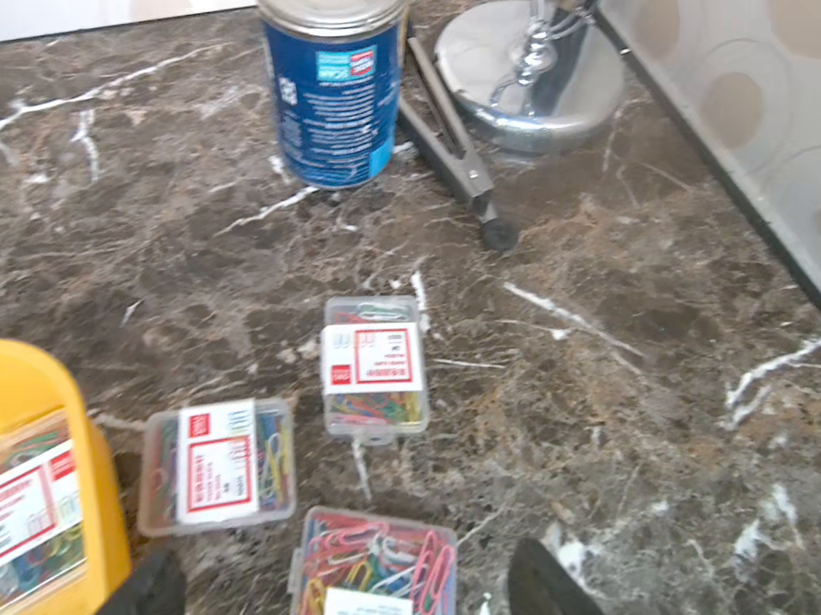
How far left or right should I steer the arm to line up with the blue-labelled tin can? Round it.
1 cm left
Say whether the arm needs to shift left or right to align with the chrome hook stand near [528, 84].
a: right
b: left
a
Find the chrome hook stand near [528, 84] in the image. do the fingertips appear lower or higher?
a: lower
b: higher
a
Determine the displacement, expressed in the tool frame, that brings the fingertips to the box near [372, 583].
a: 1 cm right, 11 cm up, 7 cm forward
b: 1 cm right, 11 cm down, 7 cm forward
b
